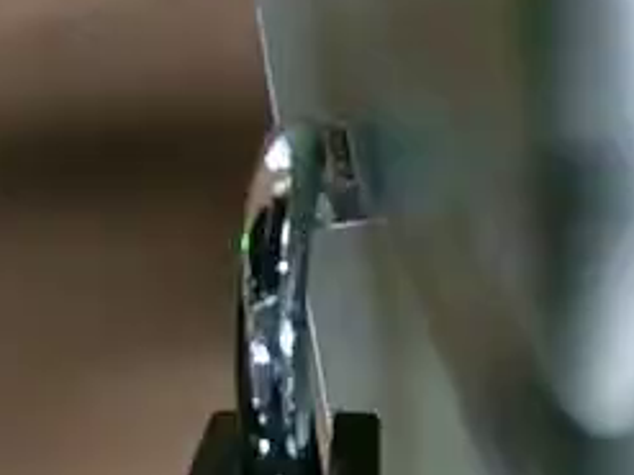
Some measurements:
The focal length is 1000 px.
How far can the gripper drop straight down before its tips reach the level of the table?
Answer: 0.242 m
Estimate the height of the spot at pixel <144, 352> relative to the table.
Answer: 0.000 m
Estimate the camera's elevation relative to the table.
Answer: 0.378 m
